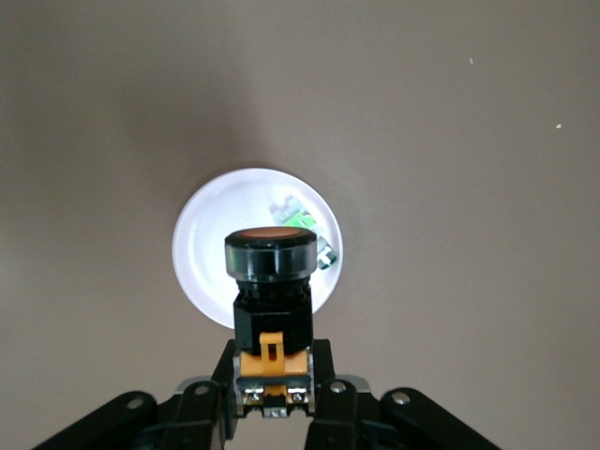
Query: which of the point at (252, 141) and the orange switch at (268, 280) does the camera see from farther away
Result: The point at (252, 141)
Query: Is the point at (245, 411) in excess of 3 inches from the lens?
Result: Yes
Query: Check: the point at (351, 108) nearer than 6 inches to camera?
Result: No
Query: From the camera, how far is the point at (523, 151)?
Result: 16.3 inches
